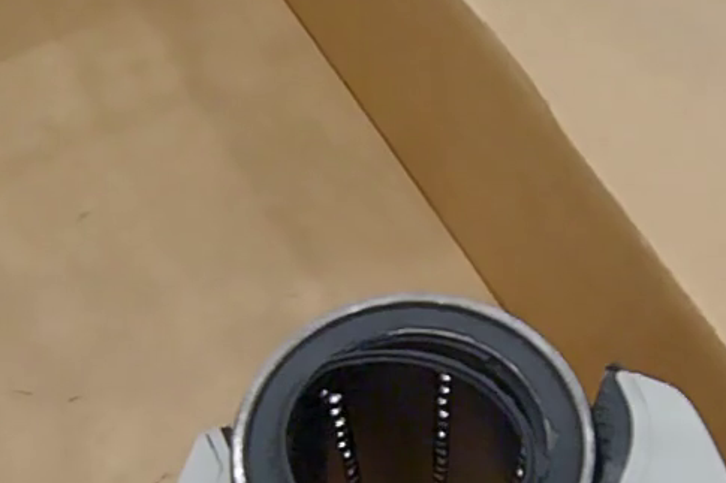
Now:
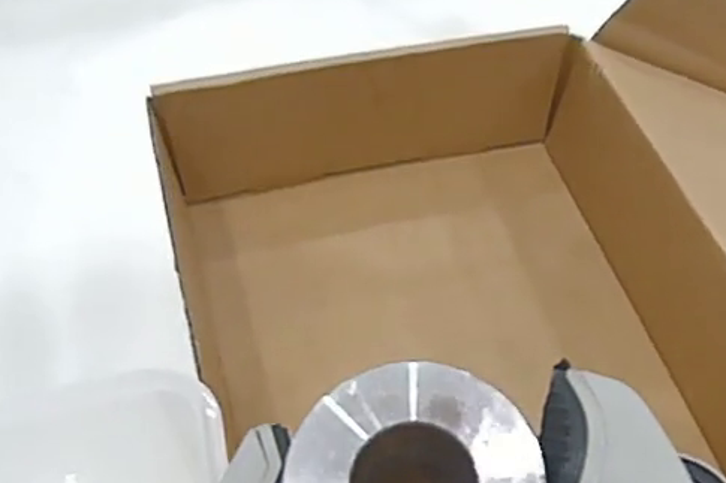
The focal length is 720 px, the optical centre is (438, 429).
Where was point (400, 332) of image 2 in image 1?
[9, 253]
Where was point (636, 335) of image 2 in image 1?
[393, 179]
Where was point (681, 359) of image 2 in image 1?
[460, 206]
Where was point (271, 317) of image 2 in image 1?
out of view
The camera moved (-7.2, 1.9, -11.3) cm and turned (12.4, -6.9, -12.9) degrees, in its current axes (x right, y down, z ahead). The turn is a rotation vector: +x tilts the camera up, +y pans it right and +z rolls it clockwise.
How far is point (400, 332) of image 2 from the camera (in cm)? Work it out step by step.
Match in image 1: (9, 253)
Lens distortion: small
Without the rotation = (9, 253) rotated by (-12.4, 6.9, 12.9) degrees = (160, 344)
Shift in x = 160 − 400 = -240 px
Pixels from centre = 160 − 438 = -278 px
Depth = (focal length × move right − pixels from centre × move ahead) ÷ shift = (720 × (-7.2) − (-278) × (-11.3)) ÷ (-240) = (-5184 − 3141.4) ÷ (-240) = -8325.4 ÷ (-240) = 34.7 cm
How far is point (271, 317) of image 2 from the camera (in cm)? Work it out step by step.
Match in image 1: out of view, so can't triangulate
Depth by eye ≈ 34.3 cm
